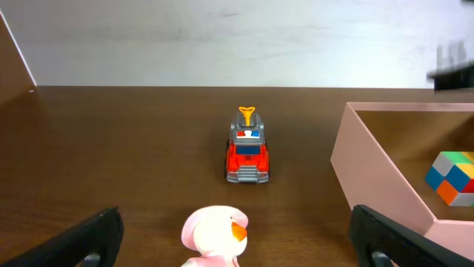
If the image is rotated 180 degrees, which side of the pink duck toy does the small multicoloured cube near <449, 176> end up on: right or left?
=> Left
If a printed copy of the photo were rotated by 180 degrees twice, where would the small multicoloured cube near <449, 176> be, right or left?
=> Right
